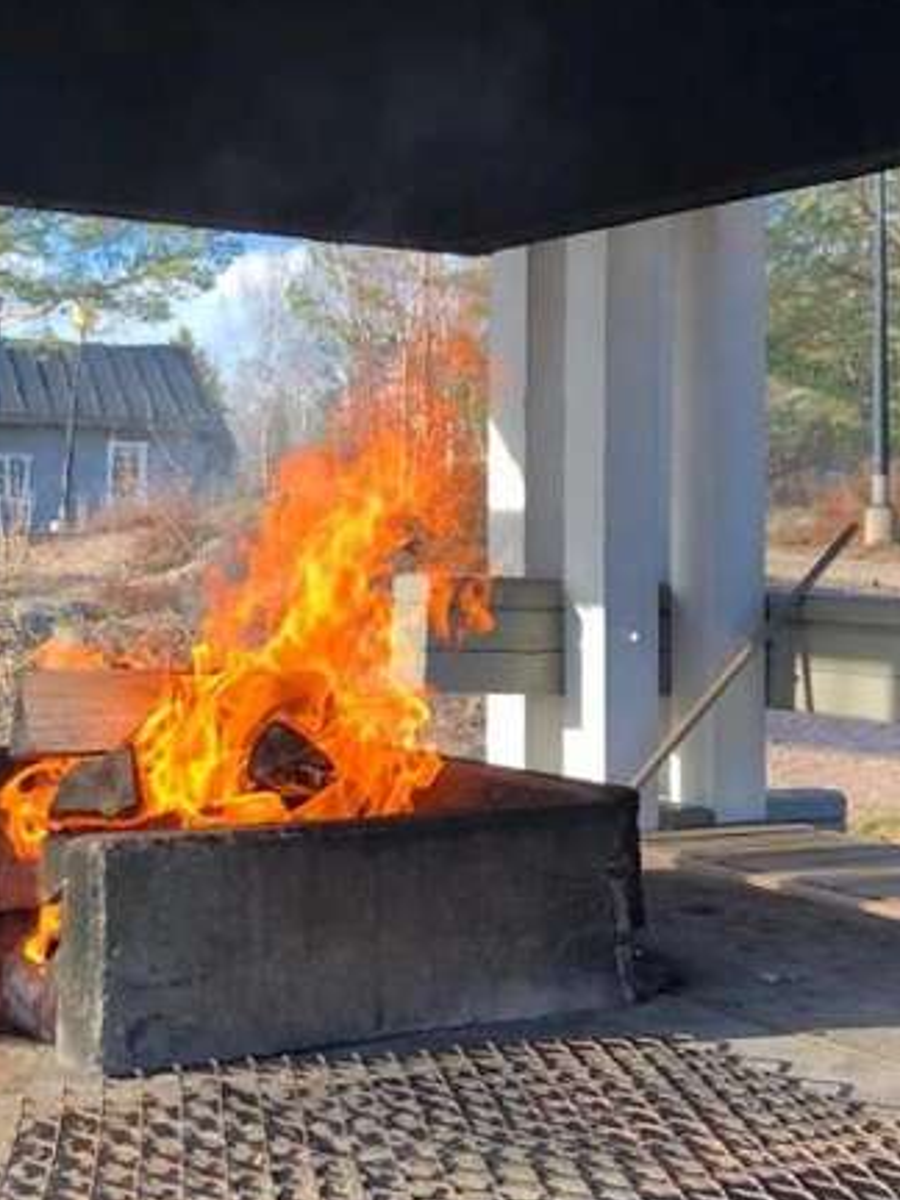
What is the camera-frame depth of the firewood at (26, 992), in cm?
222.3
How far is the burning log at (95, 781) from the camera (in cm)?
253.1
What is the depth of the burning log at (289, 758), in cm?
256.6
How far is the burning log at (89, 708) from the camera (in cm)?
262.5
